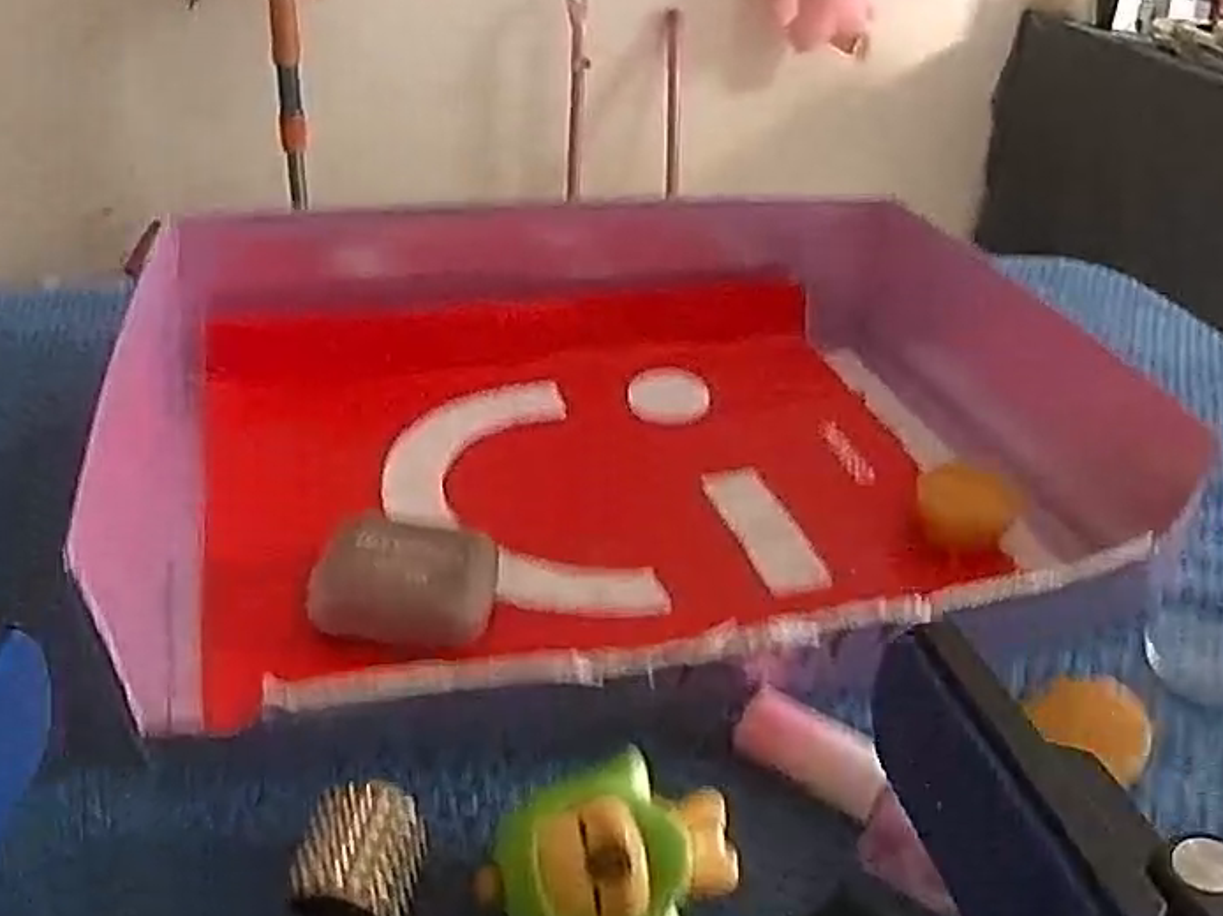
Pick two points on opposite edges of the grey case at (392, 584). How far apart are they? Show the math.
Physical span: about 5.0 cm
Edges: (313, 570), (493, 603)
Apparent span = sqrt((493 - 313)^2 + (603 - 570)^2) = 183 px
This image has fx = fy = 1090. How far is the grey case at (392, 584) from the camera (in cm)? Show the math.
Depth = focal length * physical span / apparent span = 1090 * 5.0 / 183 = 29.8 cm
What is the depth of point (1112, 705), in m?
0.237
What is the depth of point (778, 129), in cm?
160.0
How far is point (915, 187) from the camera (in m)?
1.677
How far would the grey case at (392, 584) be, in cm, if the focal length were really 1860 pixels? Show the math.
Depth = focal length * physical span / apparent span = 1860 * 5.0 / 183 = 50.8 cm
